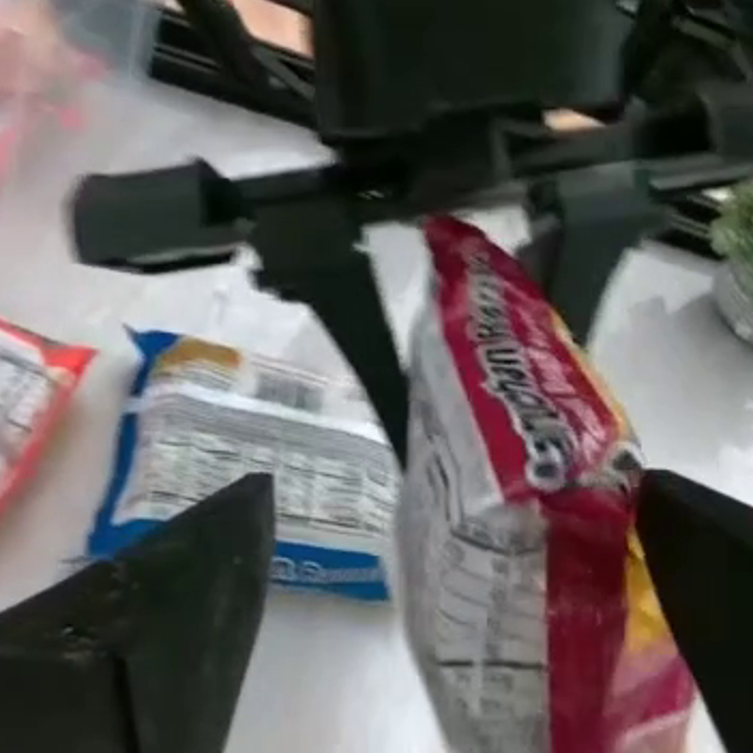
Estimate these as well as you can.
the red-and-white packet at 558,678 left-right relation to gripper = right
